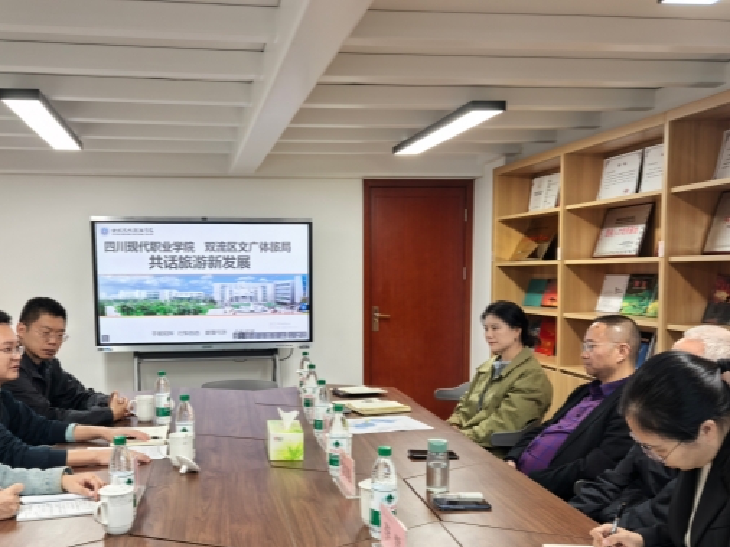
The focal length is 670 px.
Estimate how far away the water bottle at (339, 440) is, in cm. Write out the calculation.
Opposite edges: (340, 403), (337, 476)
True span ≈ 24.3 cm
Apparent span = sqrt((340 - 337)^2 + (476 - 403)^2) = 73 px
Distance from the camera = focal length * true span / apparent span = 670 * 24.3 / 73 = 223.0 cm
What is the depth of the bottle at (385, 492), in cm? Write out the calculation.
Opposite edges: (383, 445), (379, 538)
True span ≈ 23.7 cm
Apparent span = sqrt((383 - 379)^2 + (538 - 445)^2) = 93 px
Distance from the camera = focal length * true span / apparent span = 670 * 23.7 / 93 = 170.7 cm
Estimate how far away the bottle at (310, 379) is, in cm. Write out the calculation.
Opposite edges: (313, 363), (308, 397)
True span ≈ 16.0 cm
Apparent span = sqrt((313 - 308)^2 + (397 - 363)^2) = 34 px
Distance from the camera = focal length * true span / apparent span = 670 * 16.0 / 34 = 315.3 cm
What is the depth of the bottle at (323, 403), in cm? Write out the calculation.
Opposite edges: (324, 379), (318, 434)
True span ≈ 22.7 cm
Apparent span = sqrt((324 - 318)^2 + (434 - 379)^2) = 55 px
Distance from the camera = focal length * true span / apparent span = 670 * 22.7 / 55 = 276.5 cm
